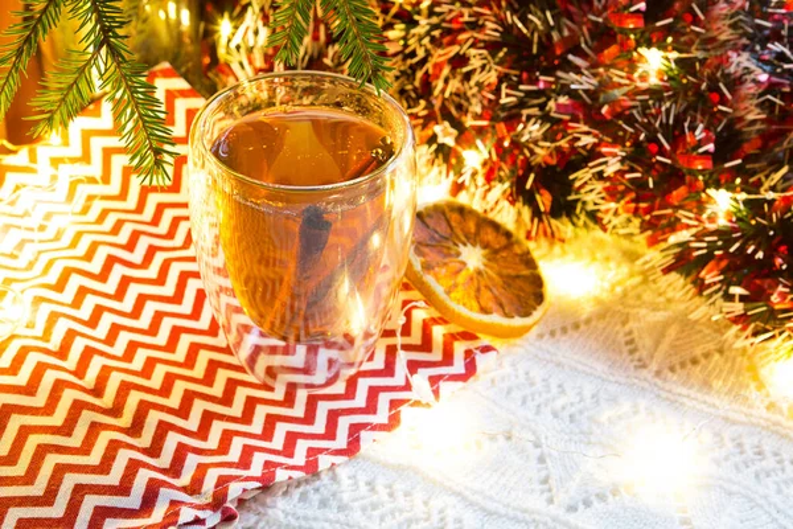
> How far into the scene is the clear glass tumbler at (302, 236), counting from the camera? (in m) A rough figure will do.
Looks like 0.53 m.
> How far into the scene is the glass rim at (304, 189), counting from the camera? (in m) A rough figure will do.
Looks like 0.51 m.
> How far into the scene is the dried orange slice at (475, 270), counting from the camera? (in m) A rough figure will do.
Looks like 0.62 m.
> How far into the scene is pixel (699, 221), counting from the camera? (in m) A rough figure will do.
Looks like 0.60 m.
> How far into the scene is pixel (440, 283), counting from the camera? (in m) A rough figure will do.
Looks like 0.61 m.
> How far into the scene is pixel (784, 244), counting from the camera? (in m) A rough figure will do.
Looks like 0.58 m.
